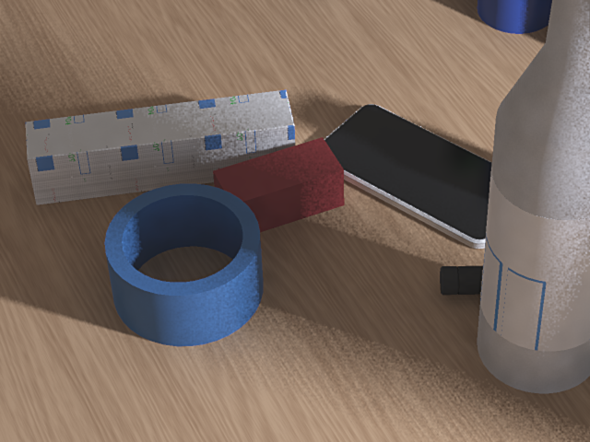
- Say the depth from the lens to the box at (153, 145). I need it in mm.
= 1055
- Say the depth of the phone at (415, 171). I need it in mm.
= 1079
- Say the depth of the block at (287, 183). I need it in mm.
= 1038
